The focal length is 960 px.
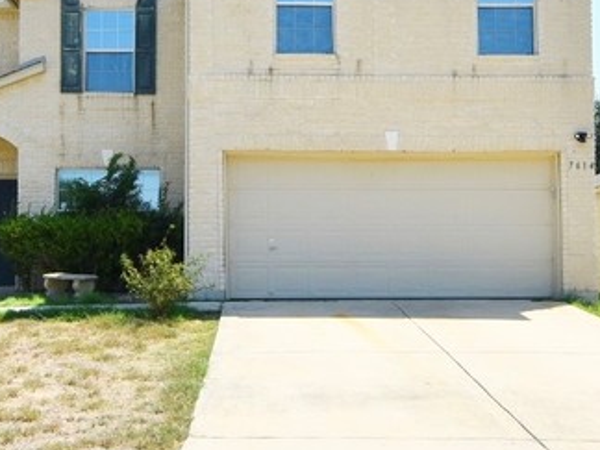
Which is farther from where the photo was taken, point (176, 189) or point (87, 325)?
point (176, 189)

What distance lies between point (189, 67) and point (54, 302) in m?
4.01

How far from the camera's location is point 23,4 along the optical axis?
17.3 meters

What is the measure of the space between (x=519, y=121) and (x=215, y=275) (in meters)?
5.21

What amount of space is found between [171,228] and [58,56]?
4.23 m

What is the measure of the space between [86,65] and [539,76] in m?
7.97

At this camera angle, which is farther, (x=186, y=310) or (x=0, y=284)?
(x=0, y=284)

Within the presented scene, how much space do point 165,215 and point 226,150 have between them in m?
2.01

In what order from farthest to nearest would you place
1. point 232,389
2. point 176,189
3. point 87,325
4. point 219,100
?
1. point 176,189
2. point 219,100
3. point 87,325
4. point 232,389

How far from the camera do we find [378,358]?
32.6 feet

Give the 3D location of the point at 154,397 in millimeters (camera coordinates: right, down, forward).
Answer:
(-1228, 1449, 8231)

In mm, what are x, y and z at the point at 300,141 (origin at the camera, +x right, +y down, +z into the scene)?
(14, -1272, 14596)

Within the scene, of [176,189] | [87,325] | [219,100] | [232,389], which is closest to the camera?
[232,389]

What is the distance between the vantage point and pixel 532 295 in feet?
49.4

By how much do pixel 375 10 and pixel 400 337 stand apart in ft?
19.1

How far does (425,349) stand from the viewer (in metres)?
10.5

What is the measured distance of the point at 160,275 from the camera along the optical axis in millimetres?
12418

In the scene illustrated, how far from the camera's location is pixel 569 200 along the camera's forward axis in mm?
14791

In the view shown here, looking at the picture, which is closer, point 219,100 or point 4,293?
point 219,100

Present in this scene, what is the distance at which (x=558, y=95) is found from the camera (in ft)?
48.4

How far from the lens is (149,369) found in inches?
373

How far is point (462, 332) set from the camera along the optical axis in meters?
11.6

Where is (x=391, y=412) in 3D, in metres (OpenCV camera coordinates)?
(0.72, 1.47, 7.69)
